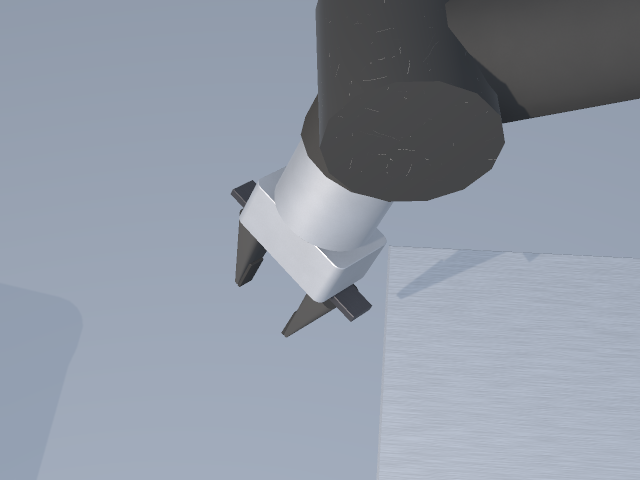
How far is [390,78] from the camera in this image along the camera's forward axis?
66.1cm

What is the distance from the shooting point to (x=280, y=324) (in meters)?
1.882

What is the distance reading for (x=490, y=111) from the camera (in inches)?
26.72

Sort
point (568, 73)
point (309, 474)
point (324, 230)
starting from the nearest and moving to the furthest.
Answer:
point (568, 73) → point (324, 230) → point (309, 474)

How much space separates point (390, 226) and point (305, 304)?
3.773 feet

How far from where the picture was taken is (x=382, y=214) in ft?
2.603

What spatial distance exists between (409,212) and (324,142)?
1.321 meters

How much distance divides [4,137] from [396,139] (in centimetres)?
155.6

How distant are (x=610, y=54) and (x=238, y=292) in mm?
1297

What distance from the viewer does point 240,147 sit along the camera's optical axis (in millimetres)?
2102

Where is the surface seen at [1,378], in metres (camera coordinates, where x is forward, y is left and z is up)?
(1.833, 0.485, -0.211)

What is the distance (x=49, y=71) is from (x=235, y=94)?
35.2 cm

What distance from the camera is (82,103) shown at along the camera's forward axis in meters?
2.171

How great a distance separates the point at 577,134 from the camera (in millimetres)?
2106

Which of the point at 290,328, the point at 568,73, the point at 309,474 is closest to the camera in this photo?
the point at 568,73

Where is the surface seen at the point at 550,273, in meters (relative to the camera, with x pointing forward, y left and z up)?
(1.069, -0.205, -0.030)

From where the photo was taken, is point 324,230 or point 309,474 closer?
point 324,230

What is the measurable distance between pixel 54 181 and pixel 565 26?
1513 mm

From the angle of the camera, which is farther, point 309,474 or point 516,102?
point 309,474

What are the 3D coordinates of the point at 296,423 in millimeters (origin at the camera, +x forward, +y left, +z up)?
(1779, 35, -271)

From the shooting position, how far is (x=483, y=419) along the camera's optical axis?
0.984 metres

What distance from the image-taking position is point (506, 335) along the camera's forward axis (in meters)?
1.032

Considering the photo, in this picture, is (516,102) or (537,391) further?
(537,391)
